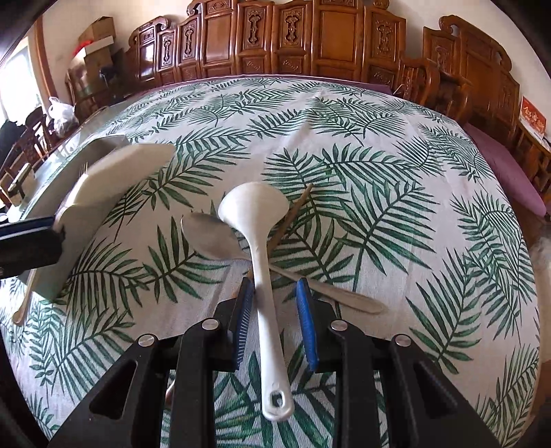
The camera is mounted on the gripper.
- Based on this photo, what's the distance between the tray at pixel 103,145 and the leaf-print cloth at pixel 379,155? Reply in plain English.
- Straight line: 36.7 cm.
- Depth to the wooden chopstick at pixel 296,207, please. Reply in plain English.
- About 17.0 cm.
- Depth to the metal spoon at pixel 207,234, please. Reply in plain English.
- The camera is 14.2 cm from the metal spoon at pixel 207,234.
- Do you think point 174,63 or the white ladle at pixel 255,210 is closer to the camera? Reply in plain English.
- The nearer one is the white ladle at pixel 255,210.
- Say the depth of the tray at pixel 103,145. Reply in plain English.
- I'd estimate 20.9 cm.
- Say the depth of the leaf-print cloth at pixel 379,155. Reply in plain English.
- Its depth is about 21.4 cm.
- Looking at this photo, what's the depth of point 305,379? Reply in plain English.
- I'd say 9.7 cm.
